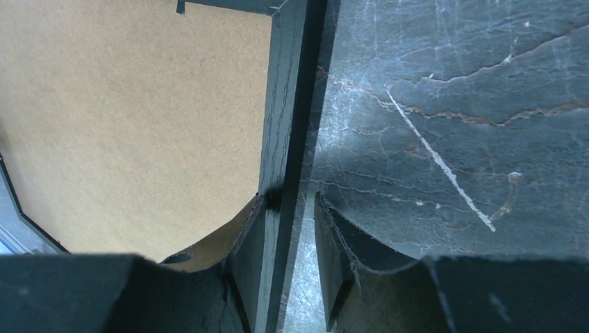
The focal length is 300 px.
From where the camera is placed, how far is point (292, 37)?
12.1 centimetres

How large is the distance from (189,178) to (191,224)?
36 millimetres

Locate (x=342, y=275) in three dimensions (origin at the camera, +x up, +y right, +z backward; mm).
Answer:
(-25, 12, -70)

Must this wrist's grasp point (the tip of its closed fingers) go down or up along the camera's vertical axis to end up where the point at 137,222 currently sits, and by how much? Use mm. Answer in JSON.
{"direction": "down", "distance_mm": 28}

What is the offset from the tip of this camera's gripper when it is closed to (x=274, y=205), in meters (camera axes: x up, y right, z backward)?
(-0.003, -0.008, -0.009)

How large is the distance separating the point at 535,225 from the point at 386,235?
0.056 metres

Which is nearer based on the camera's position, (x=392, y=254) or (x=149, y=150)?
(x=392, y=254)

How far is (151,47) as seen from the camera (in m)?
0.168

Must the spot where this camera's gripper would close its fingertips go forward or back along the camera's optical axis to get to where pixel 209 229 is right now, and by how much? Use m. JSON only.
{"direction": "forward", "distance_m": 0.047}

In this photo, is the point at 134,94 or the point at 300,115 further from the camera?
the point at 134,94

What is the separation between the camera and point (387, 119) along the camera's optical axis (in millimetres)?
121

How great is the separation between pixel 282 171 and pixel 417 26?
0.083 metres

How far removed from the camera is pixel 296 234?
17.0 cm

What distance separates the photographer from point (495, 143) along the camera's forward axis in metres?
0.104

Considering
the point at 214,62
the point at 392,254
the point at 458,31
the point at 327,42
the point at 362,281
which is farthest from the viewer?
the point at 214,62

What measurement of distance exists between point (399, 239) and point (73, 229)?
0.360 meters

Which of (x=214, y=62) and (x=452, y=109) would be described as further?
(x=214, y=62)

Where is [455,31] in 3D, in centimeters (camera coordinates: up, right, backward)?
(4.5, 5.4, -9.9)

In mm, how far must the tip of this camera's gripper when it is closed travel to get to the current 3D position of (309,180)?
15

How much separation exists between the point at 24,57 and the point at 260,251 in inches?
11.29

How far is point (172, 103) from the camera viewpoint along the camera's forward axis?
0.573 ft

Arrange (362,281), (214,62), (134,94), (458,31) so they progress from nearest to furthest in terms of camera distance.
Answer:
1. (362,281)
2. (458,31)
3. (214,62)
4. (134,94)

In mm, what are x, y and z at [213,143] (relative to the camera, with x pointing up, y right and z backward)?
(14, -44, -167)

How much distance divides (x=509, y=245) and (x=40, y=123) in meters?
0.373

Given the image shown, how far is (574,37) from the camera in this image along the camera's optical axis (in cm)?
8.5

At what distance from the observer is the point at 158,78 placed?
17.4 cm

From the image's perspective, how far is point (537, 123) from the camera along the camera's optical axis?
9.6cm
